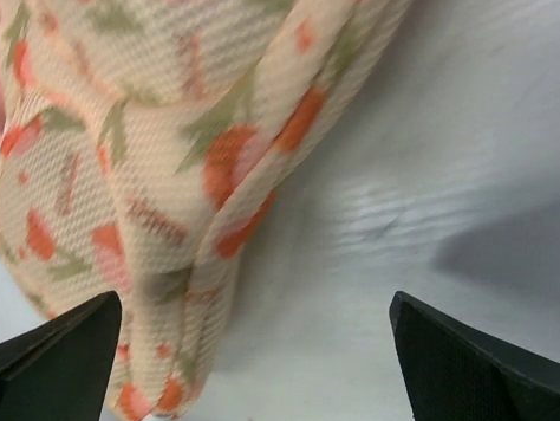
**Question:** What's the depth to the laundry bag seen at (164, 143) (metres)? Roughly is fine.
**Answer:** It's about 0.14 m away.

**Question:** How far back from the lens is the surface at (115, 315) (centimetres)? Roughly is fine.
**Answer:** Roughly 14 cm from the viewpoint.

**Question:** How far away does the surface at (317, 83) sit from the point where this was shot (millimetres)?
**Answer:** It's roughly 118 mm from the lens.

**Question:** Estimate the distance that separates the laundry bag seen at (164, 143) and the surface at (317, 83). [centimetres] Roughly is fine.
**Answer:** It comes to 5 cm.

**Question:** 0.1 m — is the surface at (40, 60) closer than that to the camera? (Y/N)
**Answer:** N.

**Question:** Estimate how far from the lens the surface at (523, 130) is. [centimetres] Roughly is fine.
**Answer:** 13 cm or so.

